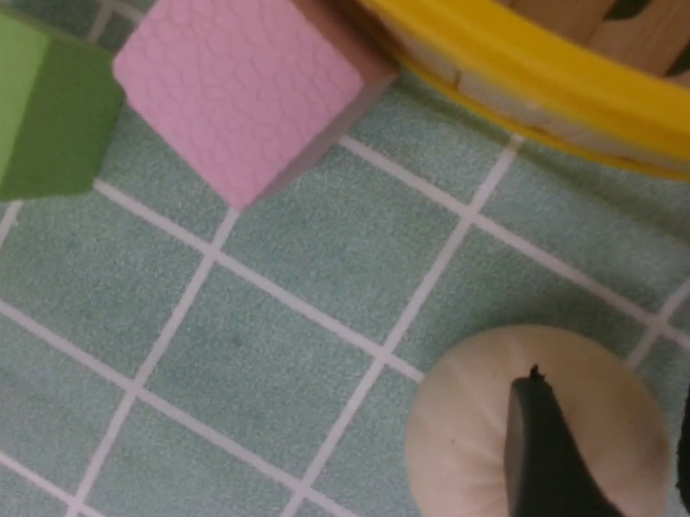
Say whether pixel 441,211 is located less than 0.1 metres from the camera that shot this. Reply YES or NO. NO
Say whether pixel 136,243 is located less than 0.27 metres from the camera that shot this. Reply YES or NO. YES
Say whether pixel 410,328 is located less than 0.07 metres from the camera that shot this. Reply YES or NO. NO
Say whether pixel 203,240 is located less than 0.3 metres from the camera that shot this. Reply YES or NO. YES
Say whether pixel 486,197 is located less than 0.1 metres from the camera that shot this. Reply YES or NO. NO
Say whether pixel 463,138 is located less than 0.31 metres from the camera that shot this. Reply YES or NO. YES
